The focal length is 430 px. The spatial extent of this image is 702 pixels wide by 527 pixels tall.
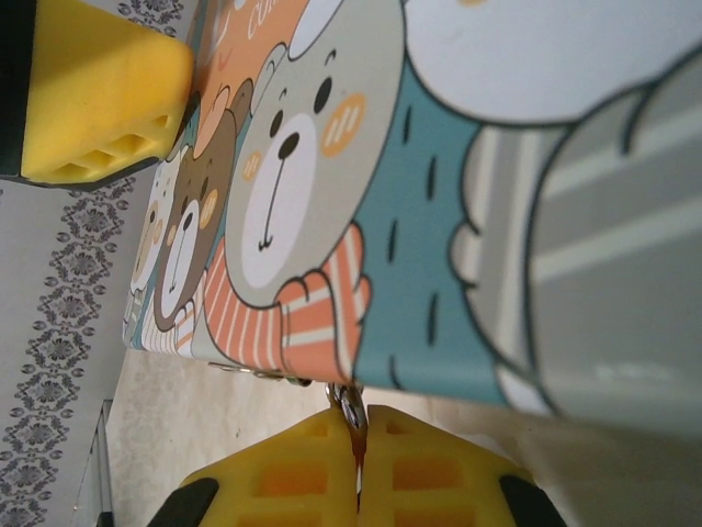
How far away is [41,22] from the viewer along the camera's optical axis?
12.6 cm

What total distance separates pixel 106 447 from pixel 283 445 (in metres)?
0.557

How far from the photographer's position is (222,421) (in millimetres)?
243

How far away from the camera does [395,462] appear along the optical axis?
0.070m

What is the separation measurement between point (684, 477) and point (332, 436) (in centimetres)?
6.1

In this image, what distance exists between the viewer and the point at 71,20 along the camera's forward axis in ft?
0.401

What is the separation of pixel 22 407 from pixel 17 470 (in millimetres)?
87

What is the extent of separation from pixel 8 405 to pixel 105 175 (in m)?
0.584

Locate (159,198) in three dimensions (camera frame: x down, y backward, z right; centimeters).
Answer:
(-2.2, -13.6, -6.0)

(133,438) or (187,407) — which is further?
(133,438)

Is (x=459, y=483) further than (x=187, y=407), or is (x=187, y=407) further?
(x=187, y=407)

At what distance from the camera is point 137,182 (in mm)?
584

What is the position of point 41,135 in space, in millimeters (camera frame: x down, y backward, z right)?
(-39, -126, -92)

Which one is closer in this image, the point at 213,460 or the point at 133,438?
the point at 213,460

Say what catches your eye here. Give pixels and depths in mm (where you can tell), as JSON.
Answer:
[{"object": "small silvery fitting", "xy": [260, 374]}, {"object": "key", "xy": [351, 412], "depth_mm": 85}]

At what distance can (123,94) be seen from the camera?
0.118 m

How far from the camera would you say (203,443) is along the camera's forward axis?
10.22 inches

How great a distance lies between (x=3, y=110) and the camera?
13.0 centimetres
